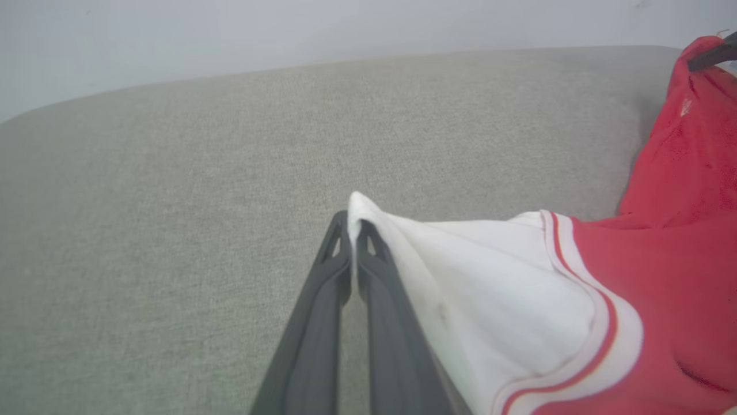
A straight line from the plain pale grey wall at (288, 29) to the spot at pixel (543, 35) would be 0.526m long.
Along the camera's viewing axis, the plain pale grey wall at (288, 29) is 0.478m out.
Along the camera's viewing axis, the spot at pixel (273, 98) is 0.289m out.
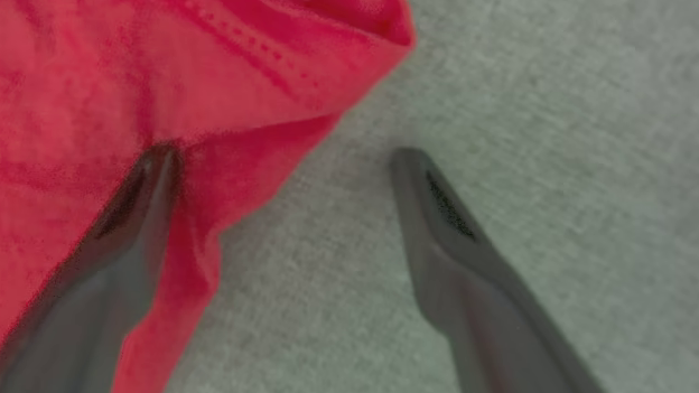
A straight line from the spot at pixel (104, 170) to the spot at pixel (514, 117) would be 0.076m long.
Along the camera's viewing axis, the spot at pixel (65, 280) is 0.070m out.
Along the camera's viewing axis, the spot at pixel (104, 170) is 0.097m out.
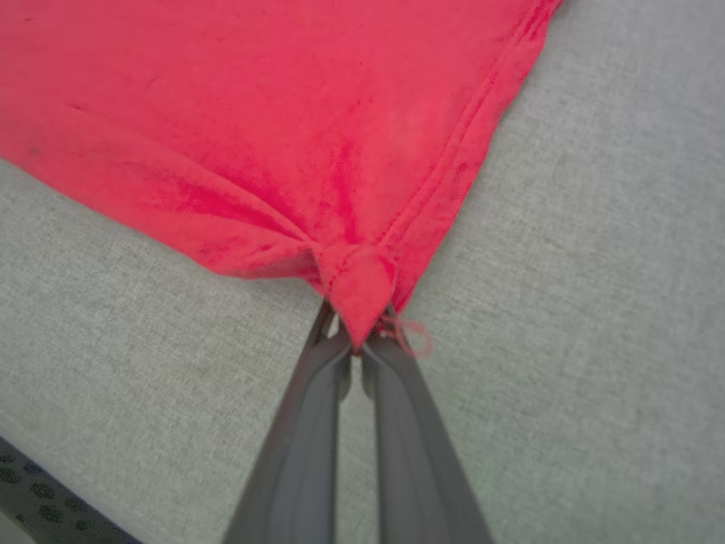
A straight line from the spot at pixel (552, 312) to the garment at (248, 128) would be 0.146m long.
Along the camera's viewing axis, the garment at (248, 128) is 0.157m out.
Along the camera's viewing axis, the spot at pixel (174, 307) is 0.144m out.
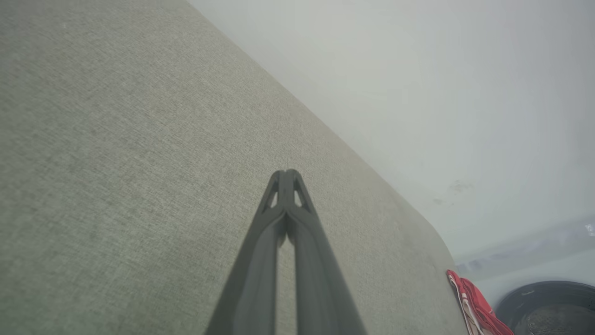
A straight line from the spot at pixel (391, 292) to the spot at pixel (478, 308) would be 0.301m long.
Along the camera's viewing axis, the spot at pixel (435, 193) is 0.839m out.
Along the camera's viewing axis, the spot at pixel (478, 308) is 0.436m out.
